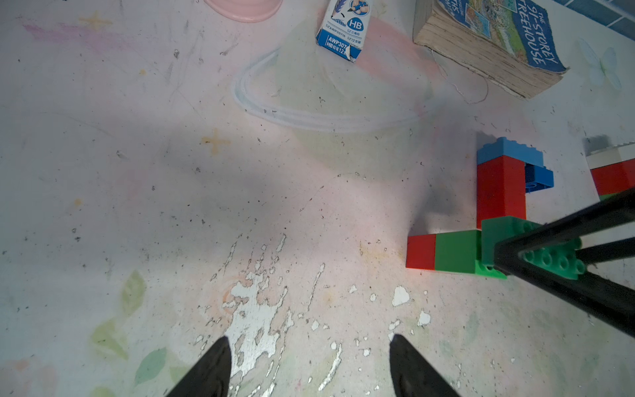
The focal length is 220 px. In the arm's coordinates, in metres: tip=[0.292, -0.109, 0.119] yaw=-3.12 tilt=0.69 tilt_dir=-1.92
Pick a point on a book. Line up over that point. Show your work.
Book: at (492, 35)
Where the gripper would land: (275, 293)
Gap right in the image ≈ 0.250 m
Gap up in the image ≈ 0.276 m
Image right, in the arm's axes = (cos(yaw), sin(yaw)) = (cos(-3.12), sin(-3.12)) = (-1.000, -0.022)
Image up, in the arm's axes = (-sin(yaw), cos(yaw)) = (0.022, -1.000)
Move = gap right × image right + gap up × image up = 0.250 × (-1.000, -0.022) + 0.276 × (0.022, -1.000) = (-0.244, -0.282) m
Goal = tip + move = (0.292, -0.109) + (-0.244, -0.282) = (0.048, -0.391) m
Length of the move = √((-0.244)² + (-0.282)²) = 0.373 m
Already lined up (within 0.02 m)? 0.373 ≥ 0.02, so no
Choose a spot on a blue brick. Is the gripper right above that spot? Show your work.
Blue brick: at (508, 148)
Where the gripper would land: (275, 293)
Gap right in the image ≈ 0.258 m
Gap up in the image ≈ 0.143 m
Image right, in the arm's axes = (cos(yaw), sin(yaw)) = (cos(-3.12), sin(-3.12)) = (-1.000, -0.022)
Image up, in the arm's axes = (-sin(yaw), cos(yaw)) = (0.022, -1.000)
Move = gap right × image right + gap up × image up = 0.258 × (-1.000, -0.022) + 0.143 × (0.022, -1.000) = (-0.255, -0.149) m
Goal = tip + move = (0.292, -0.109) + (-0.255, -0.149) = (0.037, -0.258) m
Length of the move = √((-0.255)² + (-0.149)²) = 0.295 m
Lined up (within 0.02 m)? 0.295 ≥ 0.02, so no
